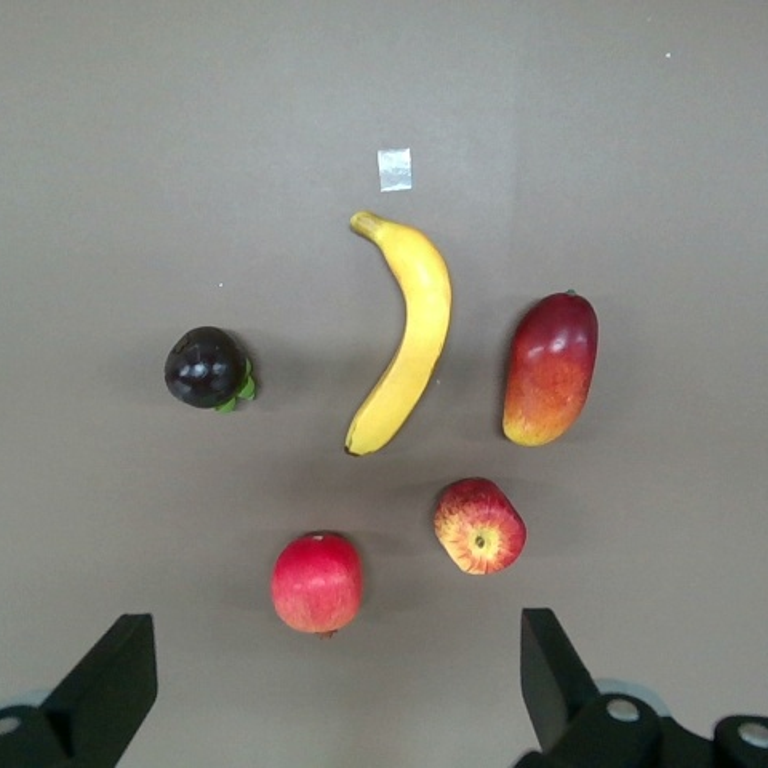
The red-yellow apple at (477,524) within 6 inches of the fingers' ends? Answer yes or no.
no
how far up or down should you move the gripper, in its own frame, to line up on the banana? Measure in inches.
up 5
How much farther forward along the approach axis is the banana than the fingertips? Measure in inches.
12
Is the banana right of the gripper or left of it?
right
